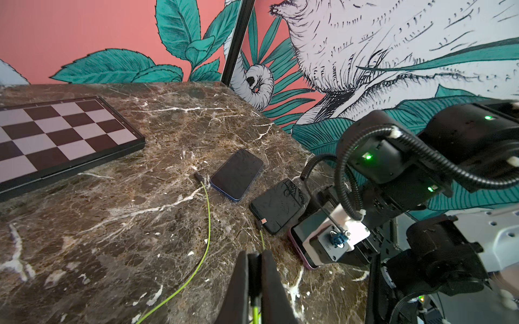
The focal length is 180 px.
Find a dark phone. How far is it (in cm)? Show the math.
Position in the image: (233, 178)
Endpoints: (223, 164), (251, 183)
Span in pixels = √((251 − 223)² + (183 − 164)²) = 34 px
True span ≈ 7.2 cm
Distance from the camera = focal length × true span / span in pixels = 180 × 7.2 / 34 = 38.1 cm
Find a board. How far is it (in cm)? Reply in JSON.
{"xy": [60, 137], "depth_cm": 27.1}
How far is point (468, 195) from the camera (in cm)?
49.2
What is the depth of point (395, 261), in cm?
34.8
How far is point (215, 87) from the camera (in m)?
0.702
